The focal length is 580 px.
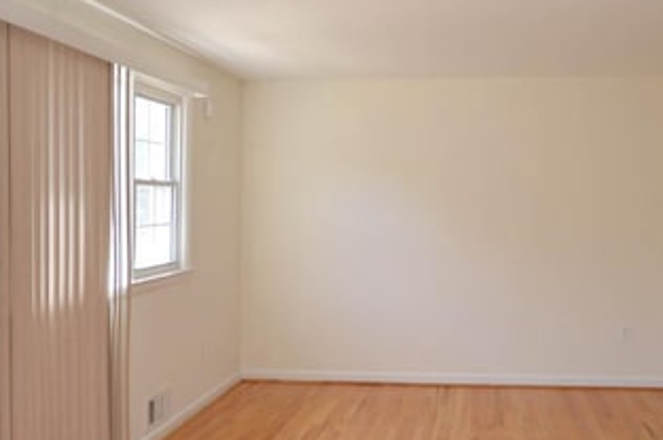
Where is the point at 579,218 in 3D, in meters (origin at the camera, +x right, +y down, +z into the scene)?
(2.08, -0.01, 4.52)

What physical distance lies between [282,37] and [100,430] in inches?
95.4

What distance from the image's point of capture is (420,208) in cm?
484

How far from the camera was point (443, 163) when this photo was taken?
15.7ft

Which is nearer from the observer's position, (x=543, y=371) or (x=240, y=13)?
(x=240, y=13)

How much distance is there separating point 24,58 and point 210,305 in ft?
7.81

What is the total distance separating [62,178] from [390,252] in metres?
2.64

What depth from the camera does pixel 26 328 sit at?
279cm

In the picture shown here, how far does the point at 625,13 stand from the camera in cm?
283

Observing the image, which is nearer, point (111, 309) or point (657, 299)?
point (111, 309)

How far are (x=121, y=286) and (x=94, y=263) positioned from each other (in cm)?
28

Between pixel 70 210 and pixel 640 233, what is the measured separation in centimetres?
402

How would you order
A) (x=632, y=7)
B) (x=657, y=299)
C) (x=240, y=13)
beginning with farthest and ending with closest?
(x=657, y=299) > (x=240, y=13) > (x=632, y=7)

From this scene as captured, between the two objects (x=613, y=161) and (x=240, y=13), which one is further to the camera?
(x=613, y=161)

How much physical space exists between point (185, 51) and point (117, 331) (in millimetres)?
1915

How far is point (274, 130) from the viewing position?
16.8ft

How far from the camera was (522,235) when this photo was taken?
4.64 metres

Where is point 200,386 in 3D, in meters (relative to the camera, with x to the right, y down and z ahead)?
(-0.91, 1.21, 4.52)

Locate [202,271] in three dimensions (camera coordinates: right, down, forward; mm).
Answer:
(-906, 376, 4525)

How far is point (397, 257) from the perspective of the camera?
4895mm

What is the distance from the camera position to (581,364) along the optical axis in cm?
454

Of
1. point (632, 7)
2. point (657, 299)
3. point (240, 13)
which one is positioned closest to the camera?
point (632, 7)

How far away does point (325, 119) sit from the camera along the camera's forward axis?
16.4ft
